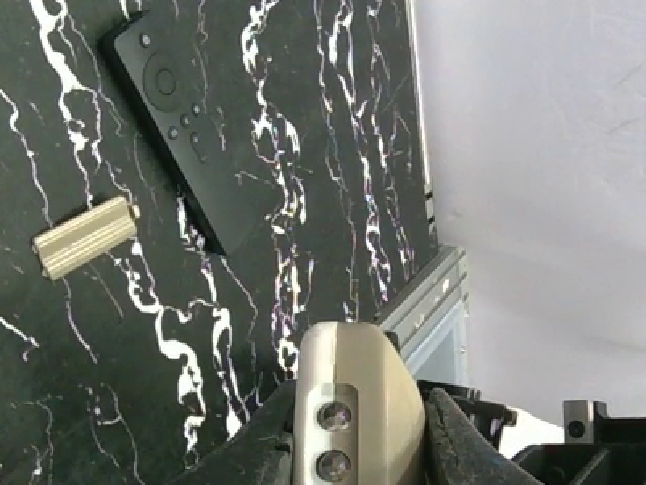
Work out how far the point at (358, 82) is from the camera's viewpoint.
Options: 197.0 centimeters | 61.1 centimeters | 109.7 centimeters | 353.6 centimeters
61.1 centimeters
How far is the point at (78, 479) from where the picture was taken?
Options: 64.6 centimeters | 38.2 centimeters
38.2 centimeters
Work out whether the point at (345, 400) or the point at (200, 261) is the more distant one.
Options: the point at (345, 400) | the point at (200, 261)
the point at (200, 261)
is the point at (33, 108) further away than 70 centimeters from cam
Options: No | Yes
No
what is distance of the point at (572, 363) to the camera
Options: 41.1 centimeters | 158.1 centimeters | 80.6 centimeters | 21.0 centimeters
80.6 centimeters
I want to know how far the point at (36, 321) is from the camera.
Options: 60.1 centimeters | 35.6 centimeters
35.6 centimeters
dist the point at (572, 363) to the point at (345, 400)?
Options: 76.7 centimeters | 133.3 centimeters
76.7 centimeters
